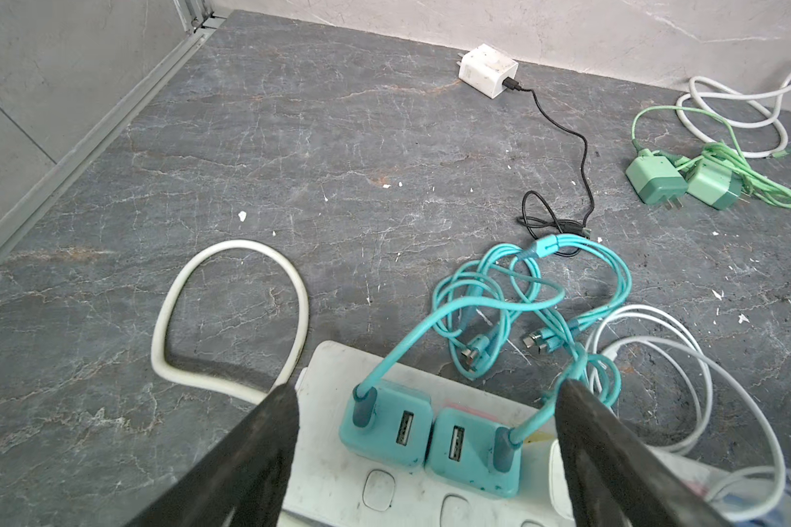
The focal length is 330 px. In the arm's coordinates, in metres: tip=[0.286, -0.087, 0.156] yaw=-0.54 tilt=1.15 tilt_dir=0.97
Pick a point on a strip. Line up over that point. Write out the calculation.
Strip: pixel (335, 473)
Spot straight below the gripper: (405, 442)
Gap right in the image ≈ -0.031 m
Gap up in the image ≈ -0.008 m
Image right, in the arm's axes = (cos(yaw), sin(yaw)) = (cos(-0.54), sin(-0.54)) = (0.858, -0.514)
Image up, in the arm's axes = (-sin(yaw), cos(yaw)) = (0.514, 0.858)
Move = gap right * image right + gap up * image up = -0.031 * (0.858, -0.514) + (-0.008) * (0.514, 0.858) = (-0.031, 0.009) m
New position = tip + move = (0.286, -0.087) + (-0.031, 0.009) = (0.255, -0.078) m
Length of the move = sqrt((-0.031)^2 + 0.009^2) = 0.032 m
Lined up before the move (within 0.02 m)? 0.032 >= 0.02, so no
